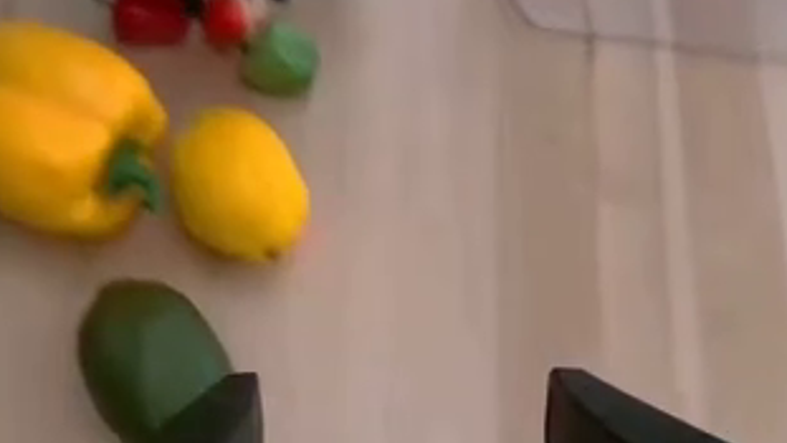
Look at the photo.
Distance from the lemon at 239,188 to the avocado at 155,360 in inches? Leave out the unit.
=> 3.0
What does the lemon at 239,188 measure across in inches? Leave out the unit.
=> 2.1
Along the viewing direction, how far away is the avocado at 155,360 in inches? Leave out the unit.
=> 11.5
